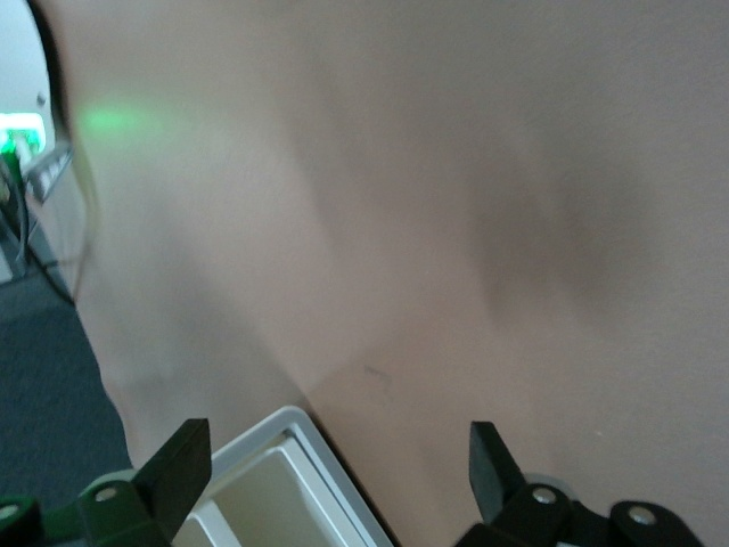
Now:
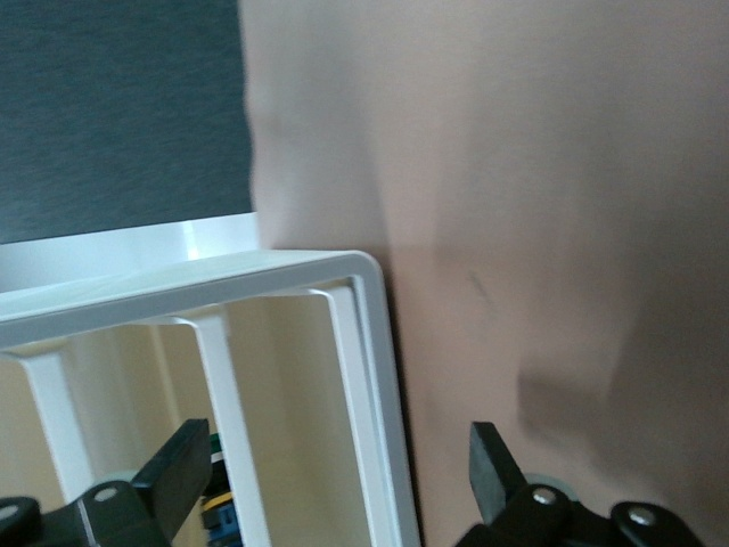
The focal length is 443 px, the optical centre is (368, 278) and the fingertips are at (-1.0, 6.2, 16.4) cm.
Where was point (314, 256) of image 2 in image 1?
[252, 429]
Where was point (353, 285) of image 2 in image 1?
[292, 432]
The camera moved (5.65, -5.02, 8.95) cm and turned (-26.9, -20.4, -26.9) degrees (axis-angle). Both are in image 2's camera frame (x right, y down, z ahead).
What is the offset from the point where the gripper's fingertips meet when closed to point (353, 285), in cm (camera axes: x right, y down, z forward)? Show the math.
Match in image 1: (292, 432)
Lens distortion: small
With the camera's turn undone = (292, 432) rotated by (26.9, 20.4, 26.9) degrees = (438, 211)
Parallax in x = 438 − 353 = 85 px
Pixels from centre = 438 − 368 = 70 px
Depth = (focal length × move right − pixels from centre × move ahead) / parallax = (443 × 5.65 − 70 × 8.95) / 85 = (2502.95 − 626.5) / 85 = 1876.45 / 85 = 22.1 cm
Right of the camera = (x − centre x) × depth / focal length = (353 − 368) × 22.1 / 443 = -0.7 cm
Down from the camera = (y − centre y) × depth / focal length = (285 − 278) × 22.1 / 443 = 0.3 cm
Offset = (right, down, depth) − fingertips = (-0.7, 0.3, 22.1) − (-1.0, 6.2, 16.4) = (0.3, -5.9, 5.7) cm
If I closed now, would that point be between the fingertips? no
